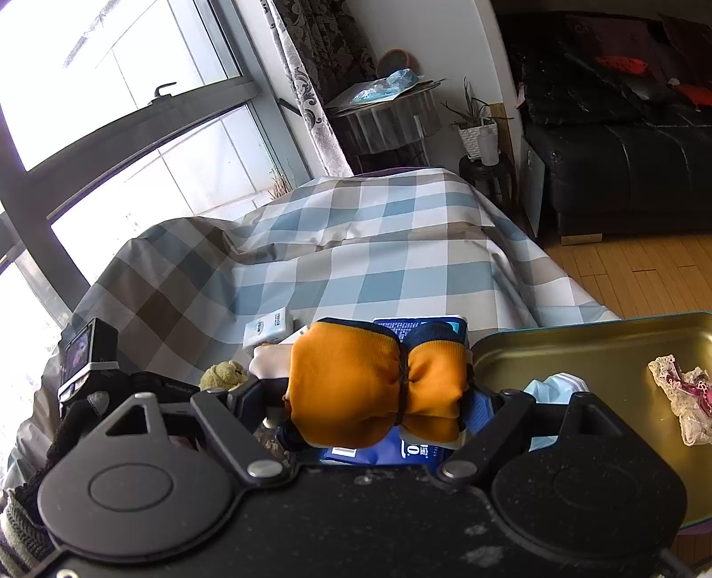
What is the true 3D distance from point (596, 116) to point (341, 239)? Answer in a sentence.
The distance is about 92.3 centimetres.

How far into the scene is point (596, 116), counting from the camera? Answer in a sentence.
Point (596, 116) sits about 75.8 centimetres away.

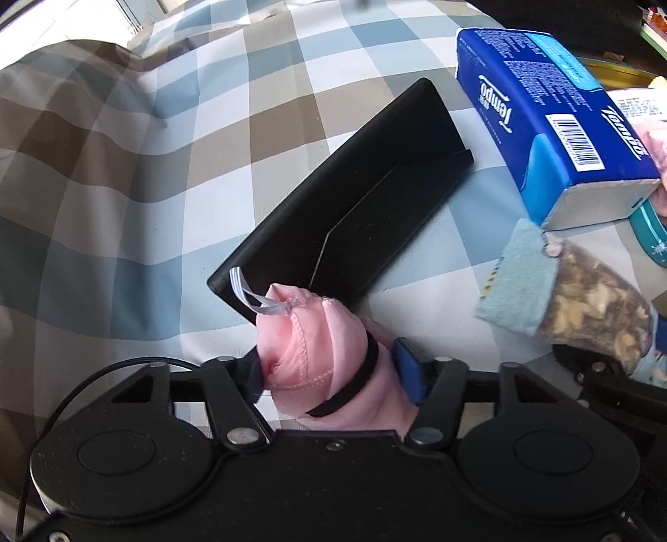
What is the true 3D distance from point (296, 174) to point (470, 36)? Answer in a sentence.
The distance is about 16.7 centimetres.

How far into the scene is point (282, 407), counting from the camera? Answer in a sentence.
Point (282, 407) sits about 11.2 centimetres away.

